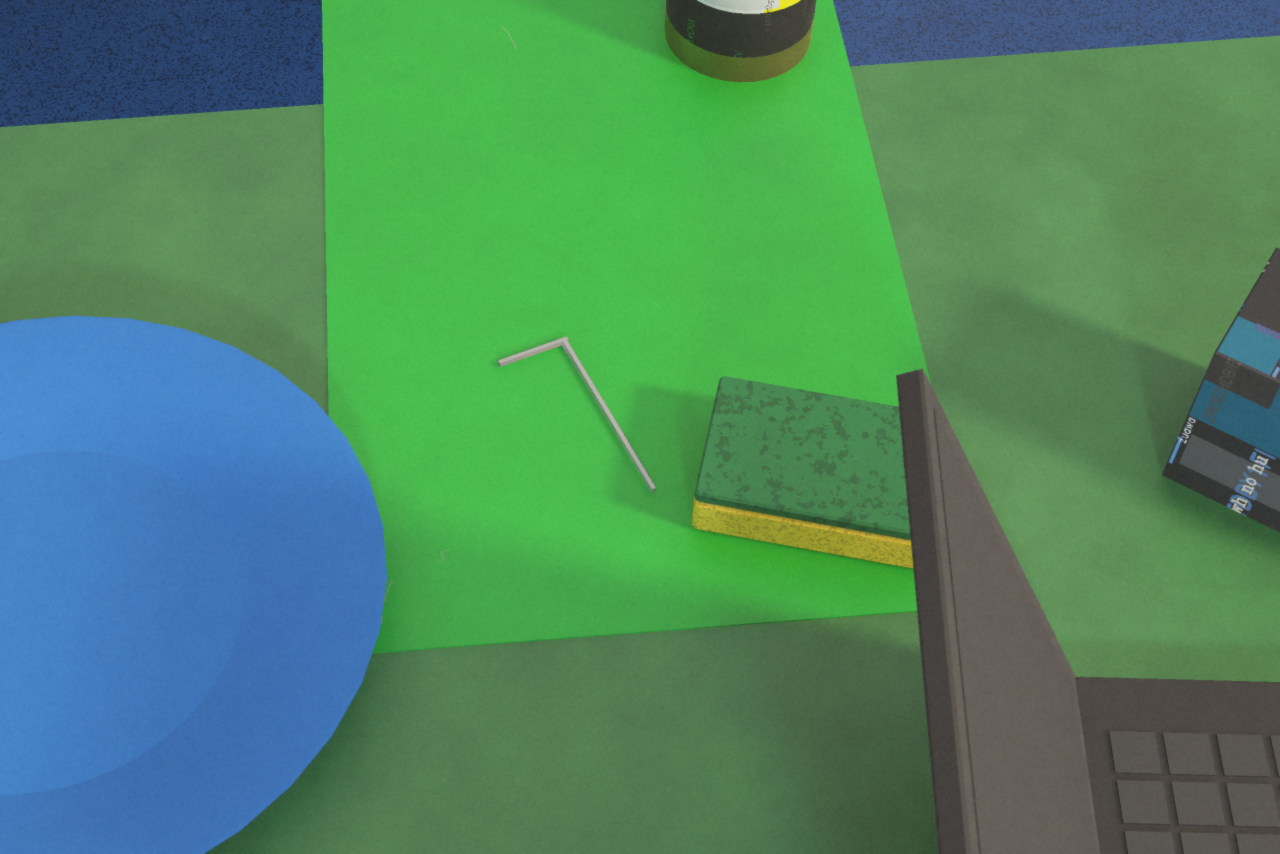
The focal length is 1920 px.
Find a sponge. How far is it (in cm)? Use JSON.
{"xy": [805, 472], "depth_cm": 72.3}
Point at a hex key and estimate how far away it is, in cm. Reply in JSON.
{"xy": [595, 395], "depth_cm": 77.0}
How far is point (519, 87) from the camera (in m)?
0.880
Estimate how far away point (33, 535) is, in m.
0.719
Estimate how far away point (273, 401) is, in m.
0.743
